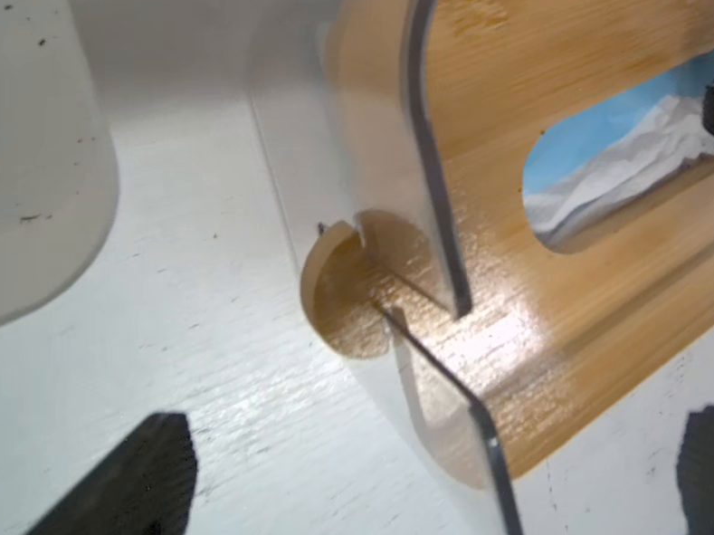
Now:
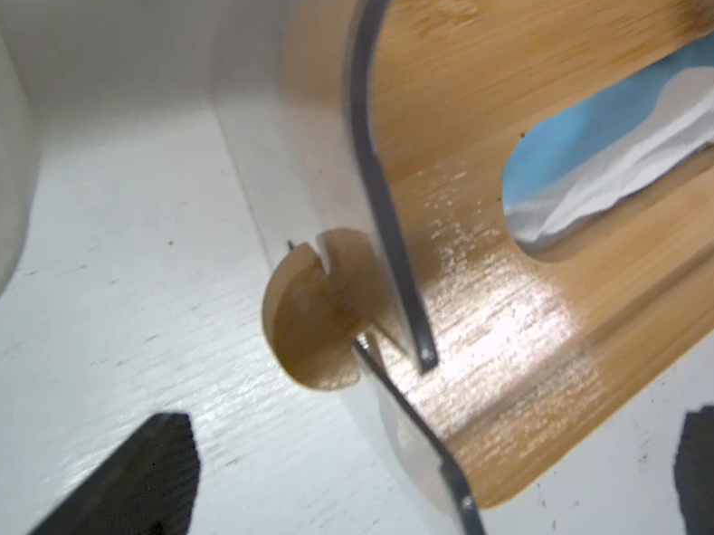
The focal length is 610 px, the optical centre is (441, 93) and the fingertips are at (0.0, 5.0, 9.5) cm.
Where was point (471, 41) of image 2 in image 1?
[501, 42]
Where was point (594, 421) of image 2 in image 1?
[596, 409]
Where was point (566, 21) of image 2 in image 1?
[584, 29]
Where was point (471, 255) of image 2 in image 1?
[492, 241]
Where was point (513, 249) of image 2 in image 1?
[530, 238]
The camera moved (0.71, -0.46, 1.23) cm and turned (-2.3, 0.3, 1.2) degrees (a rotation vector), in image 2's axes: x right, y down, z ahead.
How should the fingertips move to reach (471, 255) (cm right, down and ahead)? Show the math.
Same point in image 1: (492, 241)
Lens distortion: small
With the camera's turn undone = (492, 241) rotated by (2.3, -0.3, -1.2) degrees = (491, 214)
Parallax in y = 214 - 255 = -41 px
Pixels from centre = 214 - 93 = 121 px
Depth = (focal length · move down - pixels from centre · move ahead) / parallax = (610 · (-0.46) - 121 · 1.23) / (-41) = (-280.6 - 148.83) / (-41) = -429.43 / (-41) = 10.5 cm
Right of the camera ≈ 0.5 cm
Down from the camera ≈ 2.6 cm
From the fingertips = (right, down, depth) - fingertips = (0.5, 2.6, 10.5) - (0.0, 5.0, 9.5) = (0.5, -2.4, 1.0) cm
Between the fingers? no
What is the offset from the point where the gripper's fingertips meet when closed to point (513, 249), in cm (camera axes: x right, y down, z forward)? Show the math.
Same point in image 1: (530, 238)
Lens distortion: small
With the camera's turn undone = (530, 238) rotated by (2.3, -0.3, -1.2) degrees = (529, 210)
Parallax in y = 210 - 249 = -39 px
Pixels from centre = 210 - 93 = 117 px
Depth = (focal length · move down - pixels from centre · move ahead) / parallax = (610 · (-0.46) - 117 · 1.23) / (-39) = (-280.6 - 143.91) / (-39) = -424.51 / (-39) = 10.9 cm
Right of the camera ≈ 1.3 cm
Down from the camera ≈ 2.6 cm
From the fingertips = (right, down, depth) - fingertips = (1.3, 2.6, 10.9) - (0.0, 5.0, 9.5) = (1.3, -2.4, 1.4) cm
Between the fingers? no
